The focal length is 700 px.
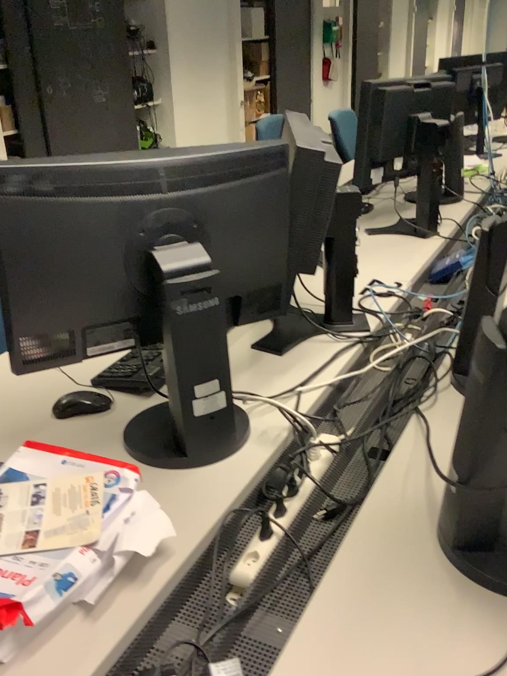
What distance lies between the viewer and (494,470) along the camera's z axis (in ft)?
3.02

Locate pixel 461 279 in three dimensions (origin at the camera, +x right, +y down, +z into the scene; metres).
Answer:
(0.66, -0.19, 2.22)

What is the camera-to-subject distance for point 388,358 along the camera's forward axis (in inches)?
68.5

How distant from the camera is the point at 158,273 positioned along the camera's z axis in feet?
3.81

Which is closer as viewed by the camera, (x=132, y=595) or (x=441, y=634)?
(x=441, y=634)

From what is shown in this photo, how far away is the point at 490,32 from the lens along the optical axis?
2.97m

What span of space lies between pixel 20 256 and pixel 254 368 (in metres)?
0.64

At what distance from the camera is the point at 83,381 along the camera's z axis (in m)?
1.53

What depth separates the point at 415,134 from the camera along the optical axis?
2.39 metres

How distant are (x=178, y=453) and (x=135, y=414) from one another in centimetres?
22

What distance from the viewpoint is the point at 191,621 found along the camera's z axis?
3.31ft

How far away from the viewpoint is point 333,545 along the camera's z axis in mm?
1164

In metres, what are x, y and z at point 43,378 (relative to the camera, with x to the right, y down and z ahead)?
(-0.46, 0.09, 1.55)

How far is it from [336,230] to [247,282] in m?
0.30

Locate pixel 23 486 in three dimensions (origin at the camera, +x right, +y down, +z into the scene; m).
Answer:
(-0.36, 0.23, 1.09)

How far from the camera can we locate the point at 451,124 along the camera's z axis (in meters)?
2.47

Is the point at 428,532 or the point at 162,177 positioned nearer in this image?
the point at 428,532

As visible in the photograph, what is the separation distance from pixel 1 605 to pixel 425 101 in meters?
2.09

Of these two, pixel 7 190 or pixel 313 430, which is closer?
pixel 7 190

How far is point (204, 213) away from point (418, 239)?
1.43 m

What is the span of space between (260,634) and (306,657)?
0.15 meters

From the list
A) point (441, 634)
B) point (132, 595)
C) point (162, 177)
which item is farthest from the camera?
point (162, 177)

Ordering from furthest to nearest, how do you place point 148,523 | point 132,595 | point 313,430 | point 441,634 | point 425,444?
point 313,430 → point 425,444 → point 148,523 → point 132,595 → point 441,634
